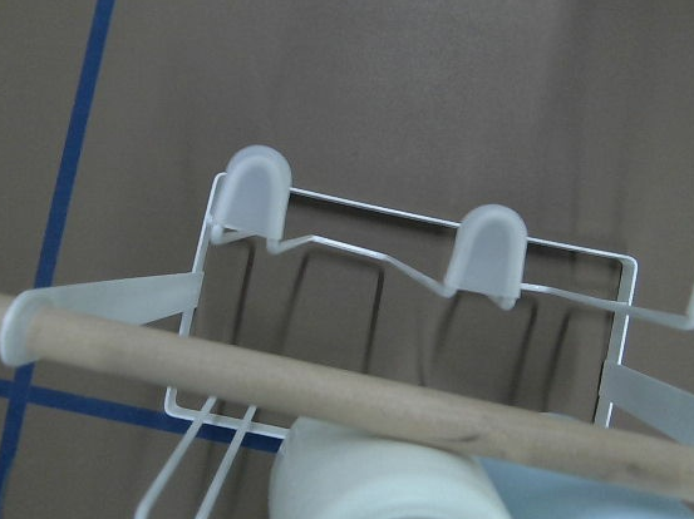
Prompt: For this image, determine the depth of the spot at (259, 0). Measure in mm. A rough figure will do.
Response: Around 321 millimetres.

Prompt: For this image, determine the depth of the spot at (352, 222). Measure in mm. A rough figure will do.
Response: Around 318 millimetres.

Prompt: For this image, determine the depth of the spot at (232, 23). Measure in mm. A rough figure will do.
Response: Around 321 millimetres.

